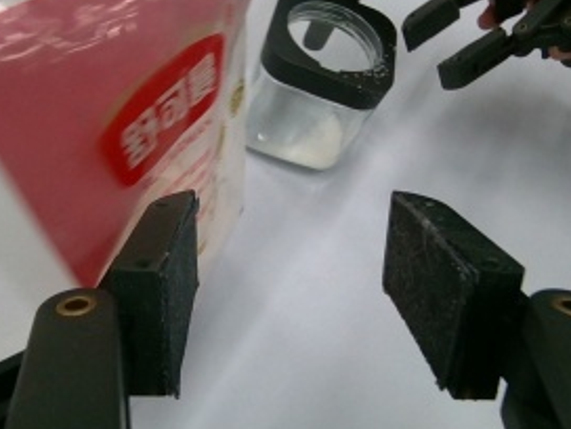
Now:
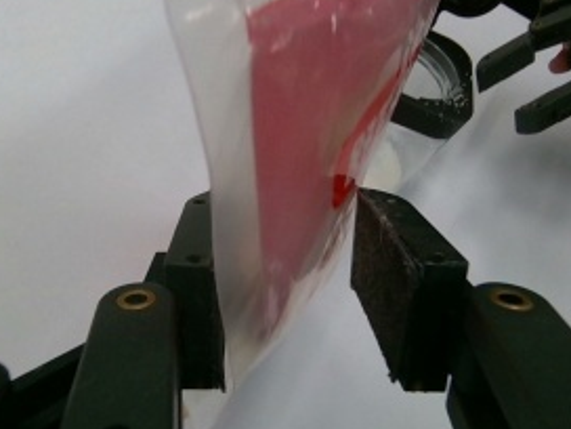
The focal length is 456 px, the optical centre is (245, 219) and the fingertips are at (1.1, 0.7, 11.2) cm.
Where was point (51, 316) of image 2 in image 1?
[8, 301]
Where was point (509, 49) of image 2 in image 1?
[432, 5]
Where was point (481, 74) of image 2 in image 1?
[408, 33]
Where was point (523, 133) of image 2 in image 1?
[449, 89]
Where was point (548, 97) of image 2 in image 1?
[468, 50]
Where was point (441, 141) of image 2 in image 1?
[368, 112]
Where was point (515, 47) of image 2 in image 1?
[438, 3]
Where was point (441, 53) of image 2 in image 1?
[365, 23]
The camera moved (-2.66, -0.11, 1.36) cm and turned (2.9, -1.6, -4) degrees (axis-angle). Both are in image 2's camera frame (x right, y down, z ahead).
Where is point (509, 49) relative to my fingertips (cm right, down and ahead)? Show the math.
Match in image 1: (432, 5)
Lens distortion: small
Corrected for the turn = (432, 5) rotated by (-2.9, 1.6, 4) degrees = (456, 44)
Disparity in x = 456 - 509 = -53 px
Pixels from centre = 456 - 245 = 211 px
Depth = (focal length * move right - pixels from centre * move ahead) / disparity = (456 * (-2.66) - 211 * 1.36) / (-53) = (-1212.96 - 286.96) / (-53) = -1499.92 / (-53) = 28.3 cm
Right of the camera ~ 16.5 cm
Down from the camera ~ -10.7 cm
Offset = (right, down, depth) - fingertips = (16.5, -10.7, 28.3) - (1.1, 0.7, 11.2) = (15.4, -11.4, 17.1) cm
Between the fingers? no
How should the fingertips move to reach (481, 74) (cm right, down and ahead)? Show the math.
Match in image 1: (408, 33)
Lens distortion: small
Corrected for the turn = (408, 33) rotated by (-2.9, 1.6, 4) degrees = (431, 70)
Disparity in x = 431 - 481 = -50 px
Pixels from centre = 431 - 245 = 186 px
Depth = (focal length * move right - pixels from centre * move ahead) / disparity = (456 * (-2.66) - 186 * 1.36) / (-50) = (-1212.96 - 252.96) / (-50) = -1465.92 / (-50) = 29.3 cm
Right of the camera ~ 15.4 cm
Down from the camera ~ -9.4 cm
Offset = (right, down, depth) - fingertips = (15.4, -9.4, 29.3) - (1.1, 0.7, 11.2) = (14.3, -10.1, 18.1) cm
Between the fingers? no
